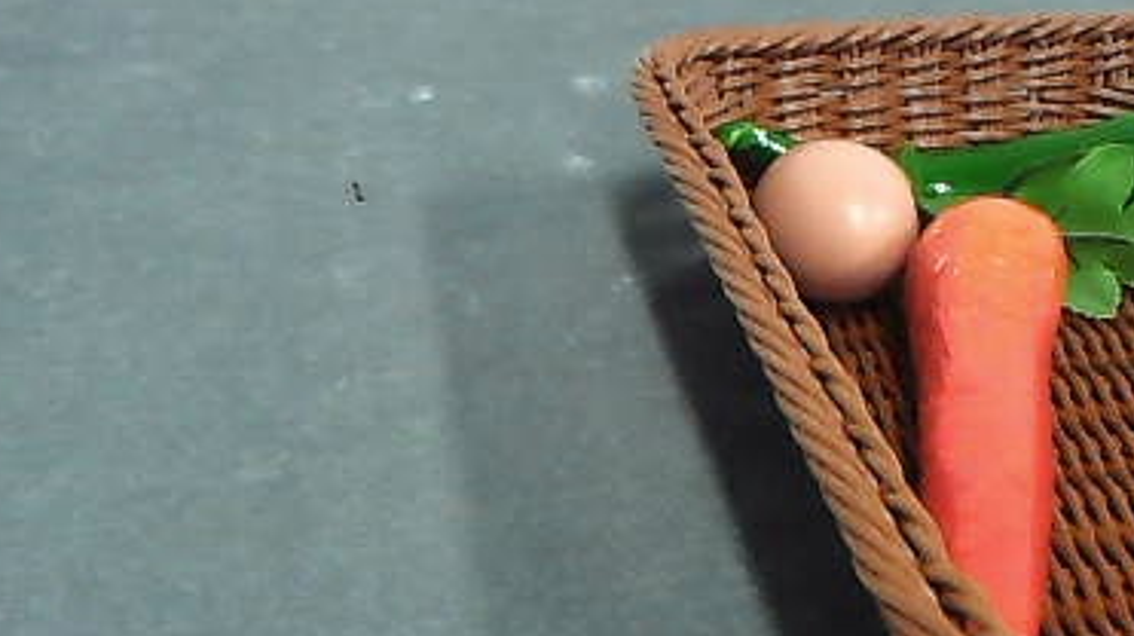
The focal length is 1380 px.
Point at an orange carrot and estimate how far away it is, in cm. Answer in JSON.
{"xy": [985, 267], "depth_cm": 33.0}
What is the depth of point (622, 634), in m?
0.295
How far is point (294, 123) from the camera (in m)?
0.508
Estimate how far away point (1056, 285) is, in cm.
33.2
